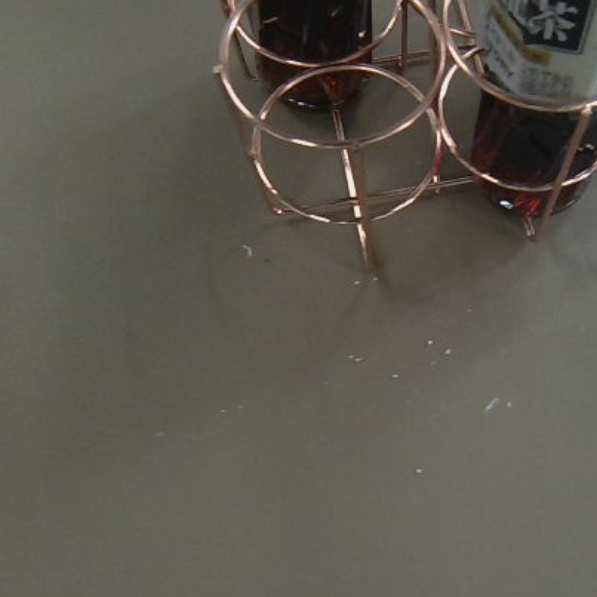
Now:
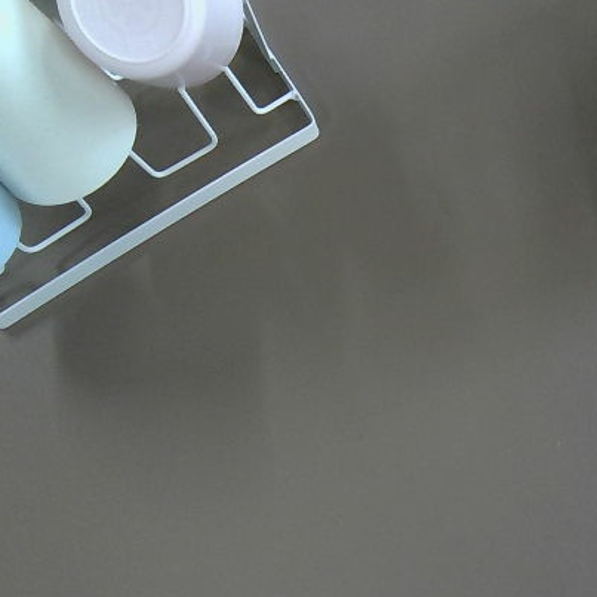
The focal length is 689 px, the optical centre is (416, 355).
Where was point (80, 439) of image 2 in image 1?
out of view
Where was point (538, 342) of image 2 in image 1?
[42, 530]
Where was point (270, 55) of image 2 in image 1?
out of view
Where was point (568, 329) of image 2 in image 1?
[80, 511]
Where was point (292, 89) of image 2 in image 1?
out of view
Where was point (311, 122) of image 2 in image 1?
out of view
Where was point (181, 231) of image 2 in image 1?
out of view
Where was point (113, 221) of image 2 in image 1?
out of view
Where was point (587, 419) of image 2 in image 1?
out of view
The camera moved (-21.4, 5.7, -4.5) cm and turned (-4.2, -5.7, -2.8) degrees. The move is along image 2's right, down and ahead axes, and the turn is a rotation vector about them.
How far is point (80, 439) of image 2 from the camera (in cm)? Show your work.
In image 1: out of view, so can't triangulate
Depth by eye ≈ 39.1 cm
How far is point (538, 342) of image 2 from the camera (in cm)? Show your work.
In image 1: (42, 530)
Lens distortion: small
Corrected for the turn = (42, 530) rotated by (4.2, 5.7, 2.8) degrees = (125, 455)
Disparity in x = 125 − 538 = -413 px
Pixels from centre = 125 − 416 = -291 px
Depth = (focal length × move right − pixels from centre × move ahead) / disparity = (689 × (-21.4) − (-291) × (-4.5)) / (-413) = (-14744.6 − 1309.5) / (-413) = -16054.1 / (-413) = 38.9 cm
